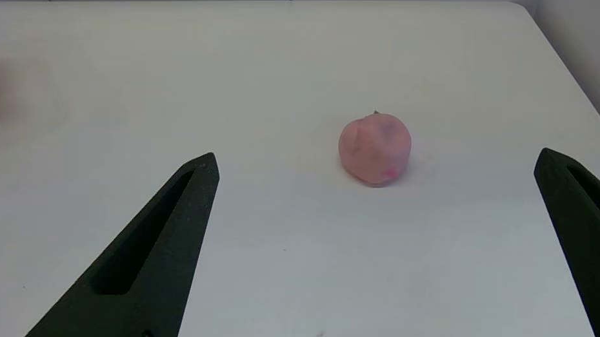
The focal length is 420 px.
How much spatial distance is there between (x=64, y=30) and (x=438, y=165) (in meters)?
0.62

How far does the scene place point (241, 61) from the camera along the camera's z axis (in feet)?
1.90

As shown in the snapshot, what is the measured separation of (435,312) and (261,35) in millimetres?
479

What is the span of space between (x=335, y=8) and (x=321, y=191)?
0.41m

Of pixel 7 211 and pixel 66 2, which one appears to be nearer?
pixel 7 211

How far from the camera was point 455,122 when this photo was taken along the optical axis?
1.460ft

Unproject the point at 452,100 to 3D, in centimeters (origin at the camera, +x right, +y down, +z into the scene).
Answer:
(17.9, -8.0, 47.5)

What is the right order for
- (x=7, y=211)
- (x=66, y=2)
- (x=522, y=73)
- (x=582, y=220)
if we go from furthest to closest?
(x=66, y=2) > (x=522, y=73) > (x=7, y=211) > (x=582, y=220)

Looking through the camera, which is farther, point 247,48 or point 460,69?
point 247,48

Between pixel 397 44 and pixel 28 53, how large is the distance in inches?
20.92

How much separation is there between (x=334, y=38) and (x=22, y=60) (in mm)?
444

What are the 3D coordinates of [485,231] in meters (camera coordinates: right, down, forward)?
(0.156, 0.053, 0.337)

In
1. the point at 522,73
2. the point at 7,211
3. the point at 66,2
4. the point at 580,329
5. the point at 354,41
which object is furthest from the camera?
the point at 66,2

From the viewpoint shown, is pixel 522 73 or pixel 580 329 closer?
pixel 580 329

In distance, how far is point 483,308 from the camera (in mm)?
289

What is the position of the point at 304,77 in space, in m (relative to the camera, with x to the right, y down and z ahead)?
(0.007, -0.116, 0.536)

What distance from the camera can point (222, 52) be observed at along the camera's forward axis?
0.60m

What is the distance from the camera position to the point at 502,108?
45.5 cm

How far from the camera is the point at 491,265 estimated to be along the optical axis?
0.31 meters

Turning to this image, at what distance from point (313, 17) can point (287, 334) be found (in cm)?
51.5

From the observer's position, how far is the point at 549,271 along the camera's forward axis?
11.95 inches

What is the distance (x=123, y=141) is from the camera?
471 millimetres

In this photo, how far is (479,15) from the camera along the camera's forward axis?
63.1 centimetres
